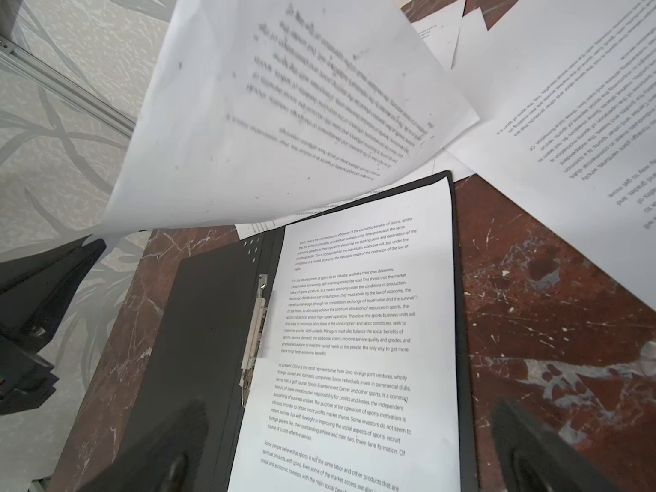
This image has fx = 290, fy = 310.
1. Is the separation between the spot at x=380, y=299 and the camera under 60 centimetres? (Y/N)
Y
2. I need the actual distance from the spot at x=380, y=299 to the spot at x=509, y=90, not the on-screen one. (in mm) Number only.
211
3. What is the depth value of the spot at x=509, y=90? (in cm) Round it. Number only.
25
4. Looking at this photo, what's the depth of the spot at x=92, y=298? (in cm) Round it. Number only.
70
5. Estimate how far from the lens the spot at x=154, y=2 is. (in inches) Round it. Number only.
20
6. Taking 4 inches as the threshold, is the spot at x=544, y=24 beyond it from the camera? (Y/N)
Y
